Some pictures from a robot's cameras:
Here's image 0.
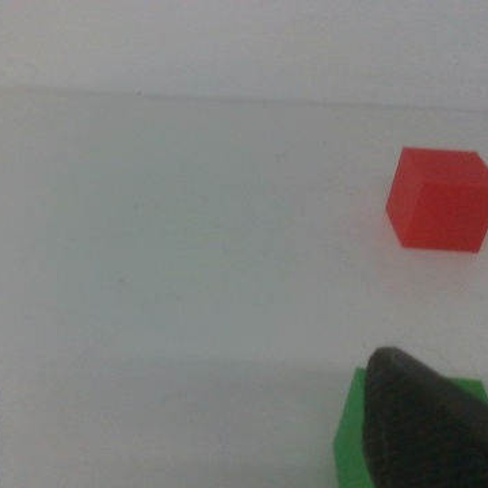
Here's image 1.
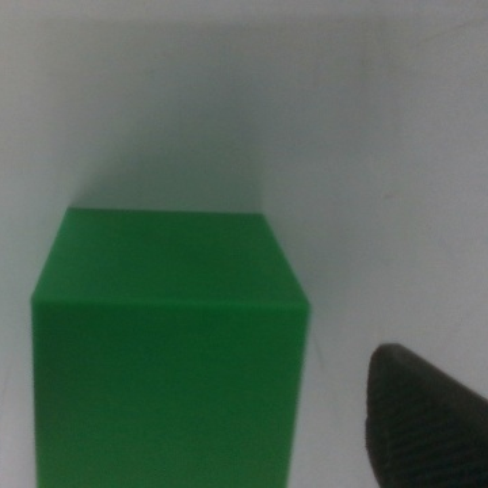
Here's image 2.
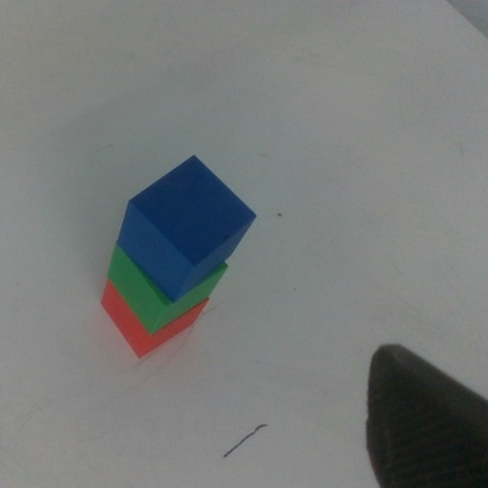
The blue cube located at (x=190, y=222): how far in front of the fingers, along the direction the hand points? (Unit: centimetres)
20.3 cm.
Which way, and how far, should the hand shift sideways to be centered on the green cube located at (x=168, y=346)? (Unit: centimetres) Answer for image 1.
Left: 0.3 cm.
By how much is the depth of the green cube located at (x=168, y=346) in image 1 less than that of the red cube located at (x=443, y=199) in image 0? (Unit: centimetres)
28.6 cm.
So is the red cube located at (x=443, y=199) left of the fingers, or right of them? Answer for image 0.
Right.
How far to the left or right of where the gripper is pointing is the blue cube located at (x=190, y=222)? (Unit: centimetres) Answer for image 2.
Right: 1.0 cm.
